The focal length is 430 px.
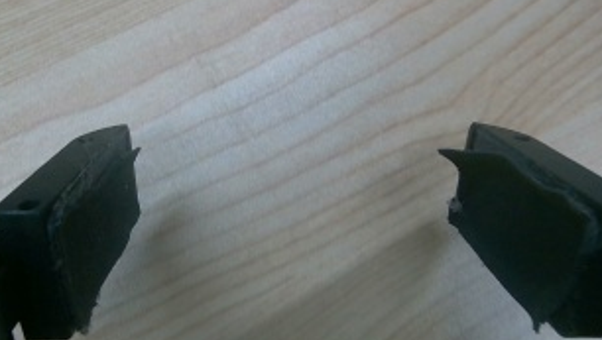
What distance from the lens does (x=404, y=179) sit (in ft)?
0.371

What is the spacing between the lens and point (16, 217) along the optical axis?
0.200 ft

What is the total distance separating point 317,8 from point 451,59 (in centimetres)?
4.2

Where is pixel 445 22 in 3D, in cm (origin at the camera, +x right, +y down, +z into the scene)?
(4.3, -4.4, 12.9)

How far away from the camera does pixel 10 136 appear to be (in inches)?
4.33

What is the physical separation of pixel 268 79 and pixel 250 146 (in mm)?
21

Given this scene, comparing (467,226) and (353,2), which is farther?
(353,2)

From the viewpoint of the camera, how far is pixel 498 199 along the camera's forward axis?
85 mm

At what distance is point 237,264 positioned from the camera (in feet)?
0.340

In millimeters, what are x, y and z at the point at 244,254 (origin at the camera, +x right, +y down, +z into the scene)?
(-14, 21, 105)

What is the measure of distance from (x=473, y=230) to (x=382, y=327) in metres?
0.030

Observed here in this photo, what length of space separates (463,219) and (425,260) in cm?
1.4

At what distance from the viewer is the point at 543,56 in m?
0.127

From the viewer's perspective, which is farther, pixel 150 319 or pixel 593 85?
pixel 593 85

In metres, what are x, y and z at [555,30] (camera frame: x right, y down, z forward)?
(0.075, -0.041, 0.130)

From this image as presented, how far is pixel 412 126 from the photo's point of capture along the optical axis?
4.65 inches

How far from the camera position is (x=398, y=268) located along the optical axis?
10.6 cm

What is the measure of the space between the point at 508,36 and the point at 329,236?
0.080m

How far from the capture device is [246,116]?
116 millimetres

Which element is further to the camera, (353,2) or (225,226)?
(353,2)
